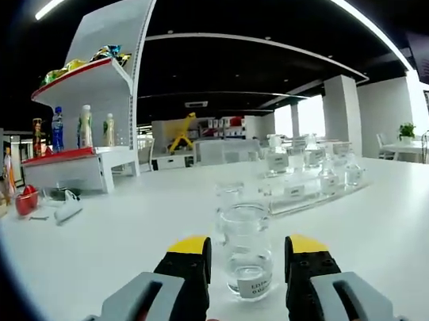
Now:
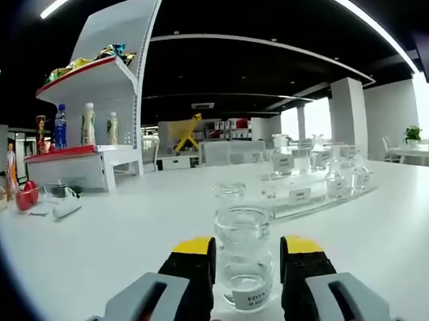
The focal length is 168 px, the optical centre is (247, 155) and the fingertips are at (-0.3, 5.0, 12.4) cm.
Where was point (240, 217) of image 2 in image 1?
[242, 212]
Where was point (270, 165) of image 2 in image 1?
[264, 163]
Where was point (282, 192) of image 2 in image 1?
[278, 190]
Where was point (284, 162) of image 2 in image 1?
[279, 161]
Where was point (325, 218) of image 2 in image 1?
[320, 214]
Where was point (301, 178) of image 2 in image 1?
[296, 176]
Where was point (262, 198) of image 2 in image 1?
[259, 196]
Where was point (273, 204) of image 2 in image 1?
[269, 201]
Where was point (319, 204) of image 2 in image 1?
[314, 201]
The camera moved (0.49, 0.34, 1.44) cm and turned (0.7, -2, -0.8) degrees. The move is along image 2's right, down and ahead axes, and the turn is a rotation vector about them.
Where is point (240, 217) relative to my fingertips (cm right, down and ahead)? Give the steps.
Same point in image 1: (242, 212)
Lens distortion: small
Without the rotation = (242, 212) rotated by (-0.7, 2, 0.8) degrees = (247, 214)
Disparity in x = 247 - 240 = 7 px, too small to triangulate
Depth by eye ~ 11.1 cm
Right of the camera ~ -0.5 cm
Down from the camera ~ 4.3 cm
From the fingertips = (right, down, depth) - fingertips = (-0.5, 4.3, 11.1) - (-0.3, 5.0, 12.4) = (-0.2, -0.7, -1.3) cm
Between the fingers? yes
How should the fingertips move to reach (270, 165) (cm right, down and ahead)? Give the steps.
Same point in image 1: (264, 163)
Lens distortion: small
Without the rotation = (264, 163) rotated by (-0.7, 2, 0.8) degrees = (270, 165)
Disparity in x = 270 - 270 = 0 px, too small to triangulate
Depth by eye ~ 37.3 cm
Right of the camera = (x - centre x) * depth / focal length = (270 - 247) * 37.3 / 168 = 5.1 cm
Down from the camera = (y - centre y) * depth / focal length = (165 - 155) * 37.3 / 168 = 2.2 cm
From the fingertips = (right, down, depth) - fingertips = (5.1, 2.2, 37.3) - (-0.3, 5.0, 12.4) = (5.4, -2.8, 24.9) cm
Between the fingers? no
